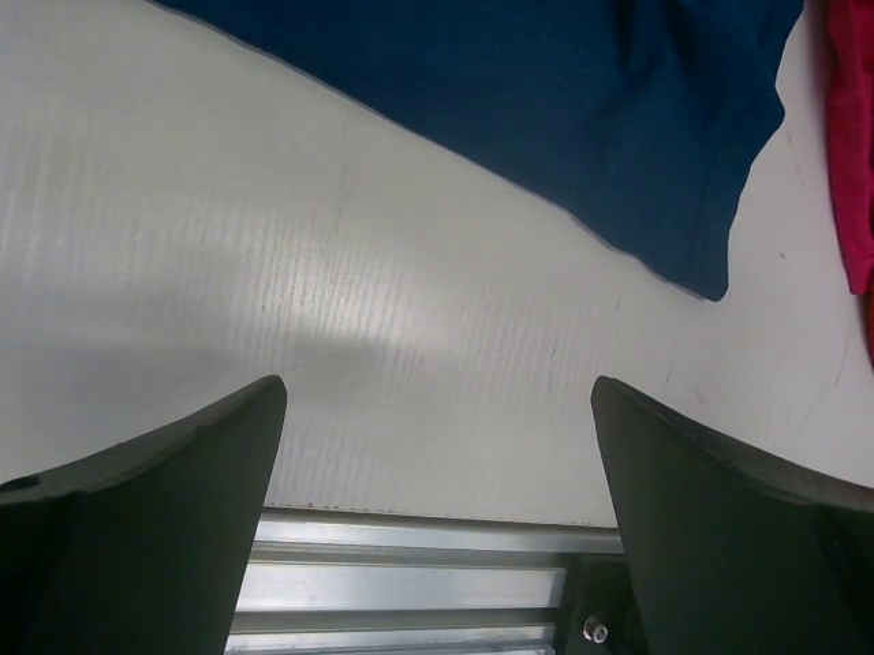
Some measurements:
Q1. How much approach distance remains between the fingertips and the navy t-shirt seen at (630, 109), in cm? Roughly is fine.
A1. 18 centimetres

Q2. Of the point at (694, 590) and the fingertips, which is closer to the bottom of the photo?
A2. the point at (694, 590)

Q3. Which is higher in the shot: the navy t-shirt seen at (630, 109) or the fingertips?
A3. the navy t-shirt seen at (630, 109)

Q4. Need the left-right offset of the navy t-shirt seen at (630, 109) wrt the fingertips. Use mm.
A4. 100 millimetres right

